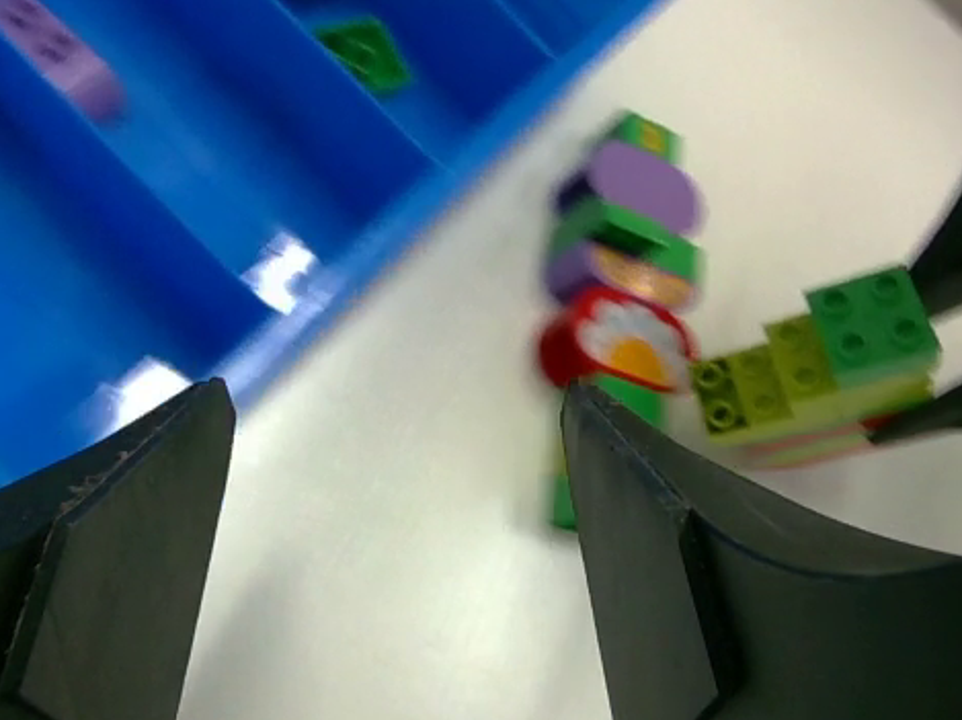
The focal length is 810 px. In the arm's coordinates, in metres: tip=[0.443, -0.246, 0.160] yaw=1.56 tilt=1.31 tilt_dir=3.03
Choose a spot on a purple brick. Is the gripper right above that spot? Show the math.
Purple brick: at (64, 58)
Going straight down, the gripper lands at: (263, 522)
Offset right in the picture ≈ -0.086 m
Offset up in the picture ≈ 0.146 m
Picture right, in the arm's axes = (cos(yaw), sin(yaw)) = (cos(1.56), sin(1.56)) = (0.011, 1.000)
Picture up, in the arm's axes = (-sin(yaw), cos(yaw)) = (-1.000, 0.011)
Move = offset right × picture right + offset up × picture up = -0.086 × (0.011, 1.000) + 0.146 × (-1.000, 0.011) = (-0.147, -0.084) m
Goal = tip + move = (0.443, -0.246) + (-0.147, -0.084) = (0.296, -0.330) m
Length of the move = √((-0.147)² + (-0.084)²) = 0.169 m
Lined up (within 0.02 m)? 0.169 ≥ 0.02, so no
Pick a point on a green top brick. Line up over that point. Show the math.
Green top brick: at (362, 46)
Going straight down, the gripper lands at: (263, 522)
Offset right in the picture ≈ 0.021 m
Offset up in the picture ≈ 0.188 m
Picture right, in the arm's axes = (cos(yaw), sin(yaw)) = (cos(1.56), sin(1.56)) = (0.011, 1.000)
Picture up, in the arm's axes = (-sin(yaw), cos(yaw)) = (-1.000, 0.011)
Move = offset right × picture right + offset up × picture up = 0.021 × (0.011, 1.000) + 0.188 × (-1.000, 0.011) = (-0.188, 0.023) m
Goal = tip + move = (0.443, -0.246) + (-0.188, 0.023) = (0.255, -0.223) m
Length of the move = √((-0.188)² + 0.023²) = 0.189 m
Lined up before moving (within 0.02 m)? 0.189 ≥ 0.02, so no
